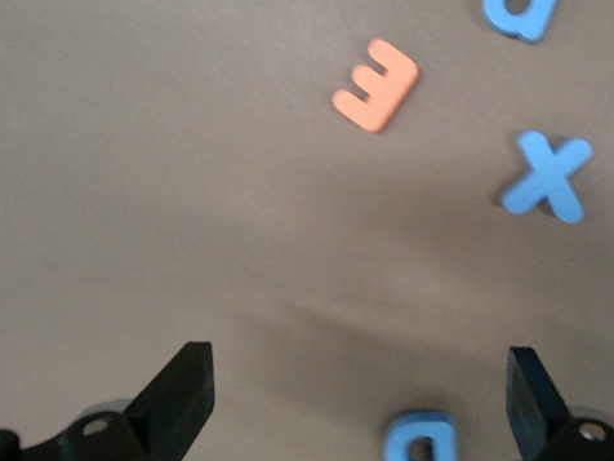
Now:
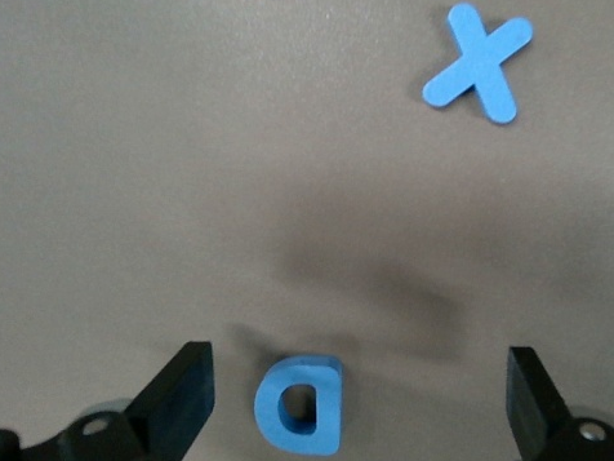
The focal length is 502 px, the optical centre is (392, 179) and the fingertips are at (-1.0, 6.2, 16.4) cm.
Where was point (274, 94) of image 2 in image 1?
[380, 209]
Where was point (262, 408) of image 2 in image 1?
[392, 457]
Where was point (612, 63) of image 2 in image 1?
out of view
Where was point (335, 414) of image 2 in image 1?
[452, 460]
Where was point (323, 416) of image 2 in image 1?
out of view
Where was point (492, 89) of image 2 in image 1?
[560, 196]
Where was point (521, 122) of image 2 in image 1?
[587, 221]
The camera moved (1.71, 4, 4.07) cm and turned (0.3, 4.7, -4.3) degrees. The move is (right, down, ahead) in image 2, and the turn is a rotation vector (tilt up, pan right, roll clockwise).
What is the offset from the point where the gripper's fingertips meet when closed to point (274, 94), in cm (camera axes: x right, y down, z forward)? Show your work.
In image 1: (380, 209)
Lens distortion: small
With the camera's turn undone = (380, 209) rotated by (-0.3, -4.7, 4.3) degrees = (336, 209)
Shift in y = 209 − 94 = 115 px
Pixels from centre = 209 − 179 = 30 px
Depth = (focal length × move down − pixels from centre × move ahead) / shift = (502 × 4 − 30 × 4.07) / 115 = (2008 − 122.1) / 115 = 1885.9 / 115 = 16.4 cm
Right of the camera = (x − centre x) × depth / focal length = (274 − 392) × 16.4 / 502 = -3.9 cm
Down from the camera = (y − centre y) × depth / focal length = (94 − 179) × 16.4 / 502 = -2.8 cm
Offset = (right, down, depth) − fingertips = (-3.9, -2.8, 16.4) − (-1.0, 6.2, 16.4) = (-2.9, -9.0, 0.0) cm
Would the fingertips close on that exact spot? no
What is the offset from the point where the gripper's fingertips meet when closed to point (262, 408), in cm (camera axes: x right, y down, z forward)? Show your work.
In image 1: (392, 457)
Lens distortion: small
With the camera's turn undone = (392, 457) rotated by (-0.3, -4.7, 4.3) degrees = (330, 460)
Shift in x = 330 − 262 = 68 px
Pixels from centre = 330 − 392 = -62 px
Depth = (focal length × move right − pixels from centre × move ahead) / shift = (502 × 1.71 − (-62) × 4.07) / 68 = (858.42 − (-252.34)) / 68 = 1110.76 / 68 = 16.3 cm
Right of the camera = (x − centre x) × depth / focal length = (262 − 392) × 16.3 / 502 = -4.2 cm
Down from the camera = (y − centre y) × depth / focal length = (408 − 179) × 16.3 / 502 = 7.4 cm
Offset = (right, down, depth) − fingertips = (-4.2, 7.4, 16.3) − (-1.0, 6.2, 16.4) = (-3.2, 1.2, -0.1) cm
Would the fingertips close on that exact spot? maybe
